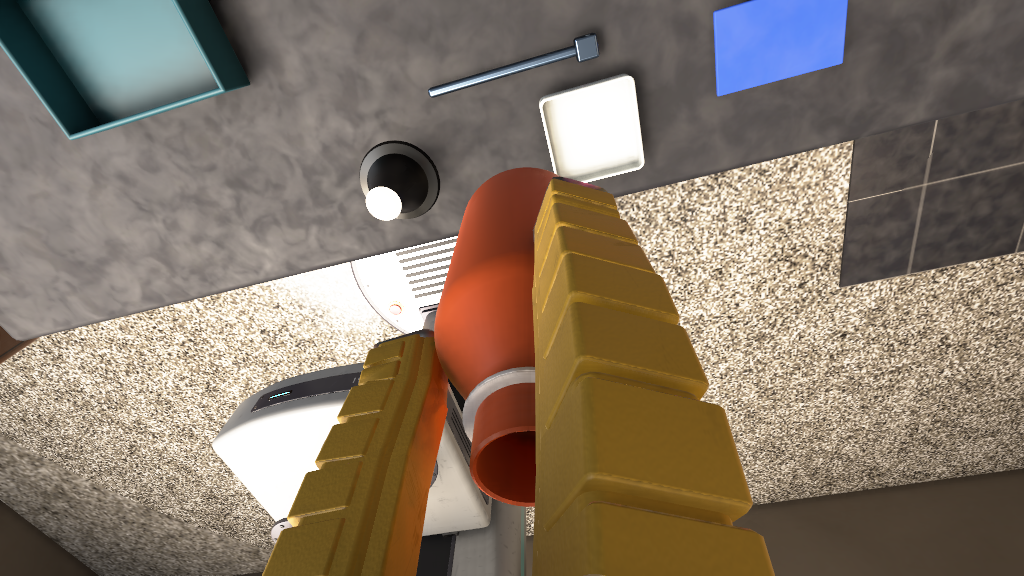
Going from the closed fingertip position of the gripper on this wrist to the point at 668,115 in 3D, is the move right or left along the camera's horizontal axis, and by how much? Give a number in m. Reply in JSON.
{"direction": "right", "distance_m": 0.159}

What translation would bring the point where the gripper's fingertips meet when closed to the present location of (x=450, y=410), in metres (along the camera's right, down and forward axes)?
(-0.086, 0.146, 0.469)

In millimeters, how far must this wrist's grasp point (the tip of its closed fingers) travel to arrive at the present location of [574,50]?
401

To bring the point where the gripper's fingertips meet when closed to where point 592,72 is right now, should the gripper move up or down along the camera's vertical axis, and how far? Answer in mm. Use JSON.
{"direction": "up", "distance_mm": 231}

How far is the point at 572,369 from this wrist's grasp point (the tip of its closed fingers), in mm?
85

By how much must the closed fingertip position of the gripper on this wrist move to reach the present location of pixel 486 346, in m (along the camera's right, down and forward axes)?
(-0.011, 0.000, -0.027)

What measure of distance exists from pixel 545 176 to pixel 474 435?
0.114 metres

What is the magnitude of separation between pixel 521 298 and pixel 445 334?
2.5 centimetres

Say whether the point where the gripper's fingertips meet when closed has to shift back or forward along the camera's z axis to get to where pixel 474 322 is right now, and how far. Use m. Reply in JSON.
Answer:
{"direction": "back", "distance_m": 0.023}

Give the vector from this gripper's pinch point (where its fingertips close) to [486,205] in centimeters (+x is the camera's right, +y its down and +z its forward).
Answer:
(-1.4, -4.3, 2.5)

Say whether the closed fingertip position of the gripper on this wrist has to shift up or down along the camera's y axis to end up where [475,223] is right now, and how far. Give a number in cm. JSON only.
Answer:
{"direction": "up", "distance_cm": 3.6}

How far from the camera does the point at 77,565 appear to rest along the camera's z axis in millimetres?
2425

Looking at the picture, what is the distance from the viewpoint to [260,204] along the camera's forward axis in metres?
0.550

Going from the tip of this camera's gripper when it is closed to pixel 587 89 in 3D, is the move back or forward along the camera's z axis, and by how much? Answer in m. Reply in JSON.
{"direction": "forward", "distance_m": 0.317}

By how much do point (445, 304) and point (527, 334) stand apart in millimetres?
28

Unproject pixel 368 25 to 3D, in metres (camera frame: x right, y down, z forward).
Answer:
(-0.139, -0.255, 0.453)

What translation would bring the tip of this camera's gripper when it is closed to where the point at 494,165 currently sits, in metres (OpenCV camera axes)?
(-0.025, -0.151, 0.380)

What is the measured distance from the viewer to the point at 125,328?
1653 mm

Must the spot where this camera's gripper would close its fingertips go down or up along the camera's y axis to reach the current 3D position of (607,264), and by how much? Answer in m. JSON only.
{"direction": "up", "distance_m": 0.018}

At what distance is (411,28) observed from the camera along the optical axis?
1.487ft
